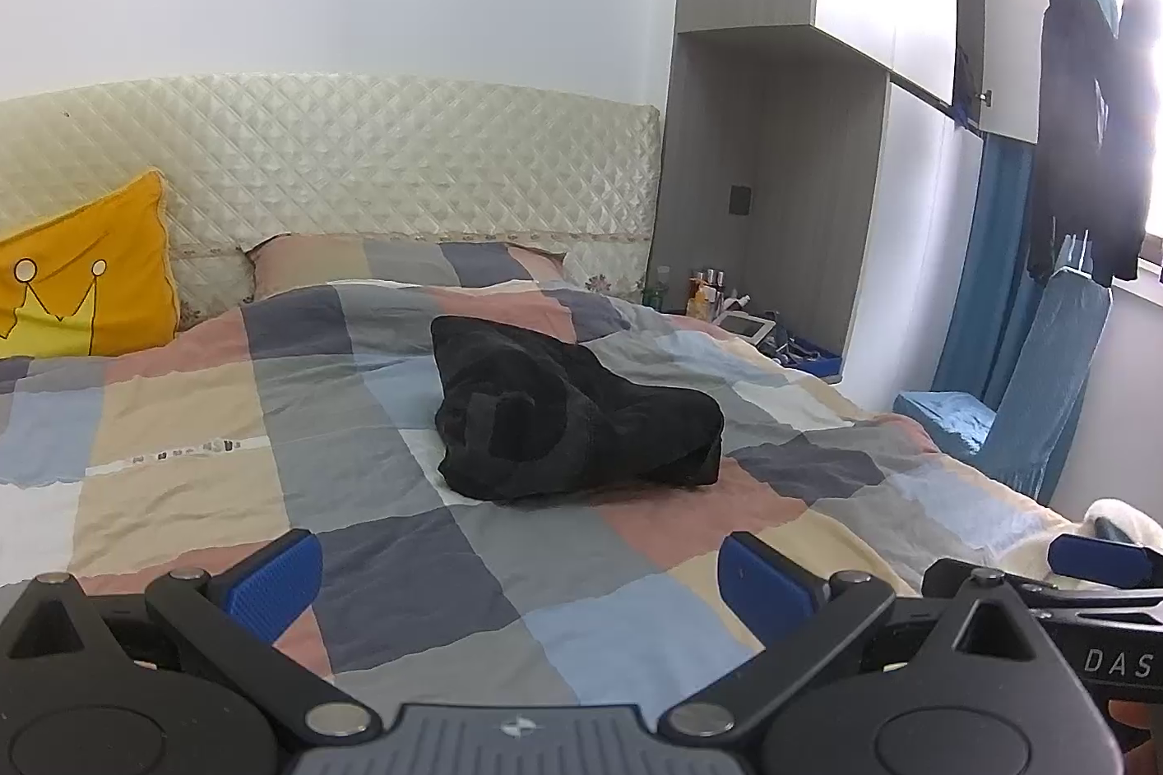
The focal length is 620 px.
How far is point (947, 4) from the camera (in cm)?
128.3
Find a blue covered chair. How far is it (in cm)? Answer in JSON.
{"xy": [1017, 404], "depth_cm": 124.8}
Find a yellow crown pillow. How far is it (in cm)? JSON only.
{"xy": [54, 289], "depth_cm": 92.7}
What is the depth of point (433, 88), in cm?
130.7
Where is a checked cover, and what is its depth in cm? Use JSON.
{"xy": [136, 454], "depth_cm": 66.4}
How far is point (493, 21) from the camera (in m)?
1.330
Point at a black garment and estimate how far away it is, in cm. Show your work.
Pixel: (572, 421)
Edges: (439, 407), (723, 429)
Size in the image = sqrt((723 - 439)**2 + (429 - 407)**2) = 285 px
Real size ~ 34.8 cm
Distance = focal length * real size / size in the image = 620 * 34.8 / 285 = 75.7 cm
